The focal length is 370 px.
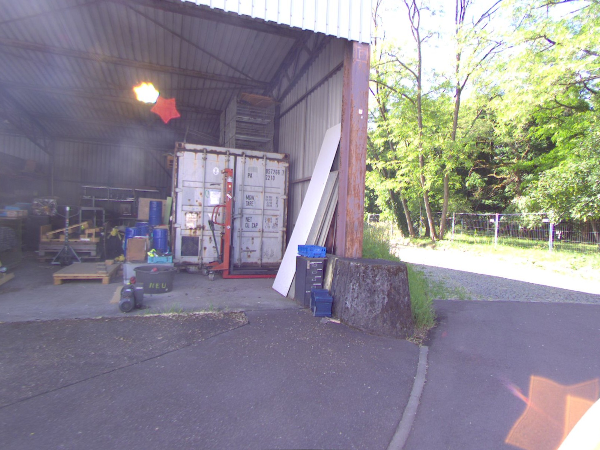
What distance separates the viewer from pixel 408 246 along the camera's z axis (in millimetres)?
21068

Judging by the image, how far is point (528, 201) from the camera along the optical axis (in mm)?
35038

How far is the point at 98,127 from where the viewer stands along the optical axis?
15.5m

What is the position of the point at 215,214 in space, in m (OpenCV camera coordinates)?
(-1.78, -0.22, 7.86)

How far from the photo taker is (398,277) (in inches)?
295

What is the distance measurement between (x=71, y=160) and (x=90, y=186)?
1815 millimetres

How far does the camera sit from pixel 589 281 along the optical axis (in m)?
9.71

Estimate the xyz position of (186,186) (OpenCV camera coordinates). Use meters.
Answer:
(-2.32, -0.75, 7.66)

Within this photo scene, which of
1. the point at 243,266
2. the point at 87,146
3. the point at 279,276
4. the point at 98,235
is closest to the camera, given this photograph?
the point at 279,276

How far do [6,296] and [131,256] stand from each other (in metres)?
1.78

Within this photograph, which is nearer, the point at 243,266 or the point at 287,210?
the point at 243,266

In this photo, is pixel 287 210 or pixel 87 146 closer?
pixel 287 210

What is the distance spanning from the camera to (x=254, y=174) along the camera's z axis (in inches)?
319

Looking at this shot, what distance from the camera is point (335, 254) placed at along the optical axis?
5.79 meters

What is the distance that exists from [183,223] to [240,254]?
1.32 metres

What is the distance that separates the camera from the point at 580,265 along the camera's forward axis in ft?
41.0

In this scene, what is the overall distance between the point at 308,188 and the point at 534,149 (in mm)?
44642

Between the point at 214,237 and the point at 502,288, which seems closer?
the point at 214,237

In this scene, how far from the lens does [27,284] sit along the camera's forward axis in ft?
19.5

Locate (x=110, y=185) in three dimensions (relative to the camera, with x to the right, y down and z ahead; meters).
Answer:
(-8.79, -1.78, 17.42)

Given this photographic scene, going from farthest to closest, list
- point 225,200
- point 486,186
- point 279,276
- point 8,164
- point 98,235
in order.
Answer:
1. point 486,186
2. point 8,164
3. point 98,235
4. point 225,200
5. point 279,276

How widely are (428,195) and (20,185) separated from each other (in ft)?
78.0

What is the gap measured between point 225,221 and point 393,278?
11.2ft
